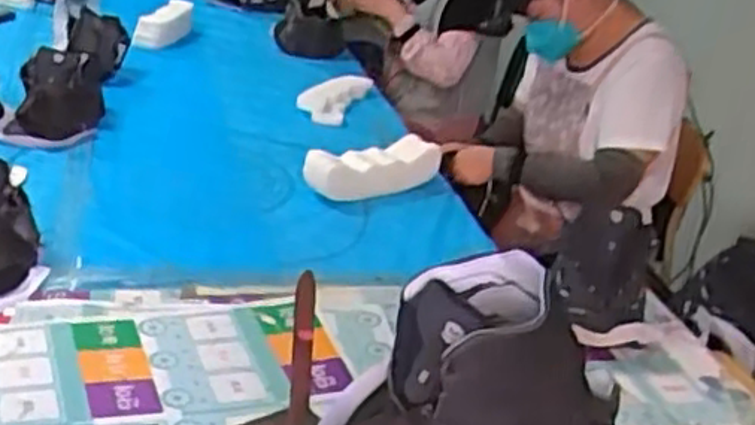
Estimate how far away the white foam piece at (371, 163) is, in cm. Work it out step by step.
Endpoints: (303, 179), (442, 157)
True size: about 27.4 cm
Size in the image = sqrt((442 - 303)^2 + (179 - 157)^2) = 141 px
Focal length: about 940 px
Depth = focal length * true size / size in the image = 940 * 27.4 / 141 = 182.7 cm
